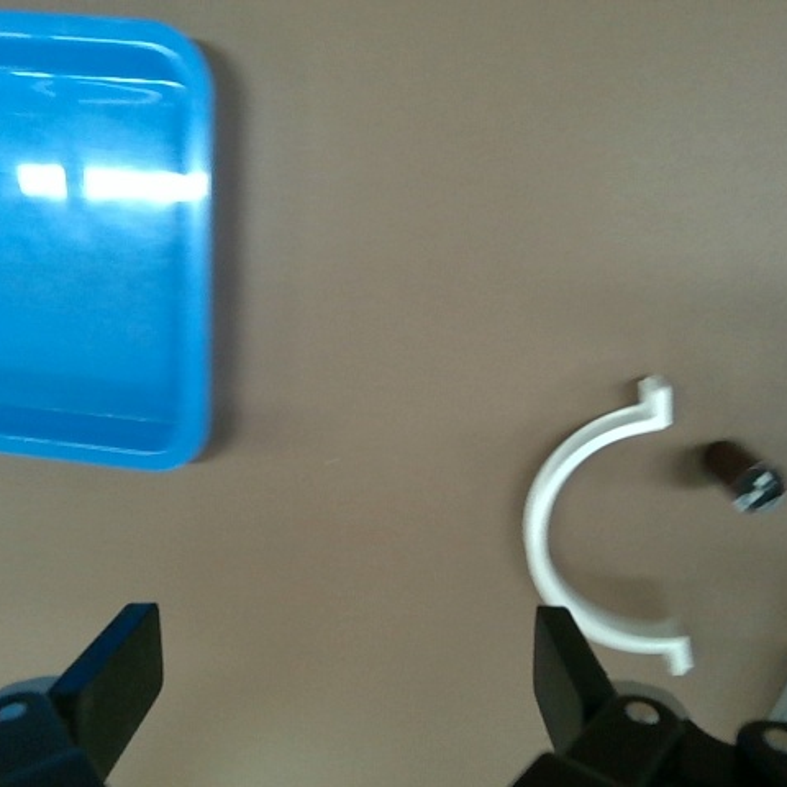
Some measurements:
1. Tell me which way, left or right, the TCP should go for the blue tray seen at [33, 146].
Pretty sure it's left.
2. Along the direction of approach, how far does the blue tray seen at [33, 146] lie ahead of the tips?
10 inches ahead.
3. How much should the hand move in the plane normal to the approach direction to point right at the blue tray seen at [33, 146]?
Move the gripper 8 inches left and 8 inches up.
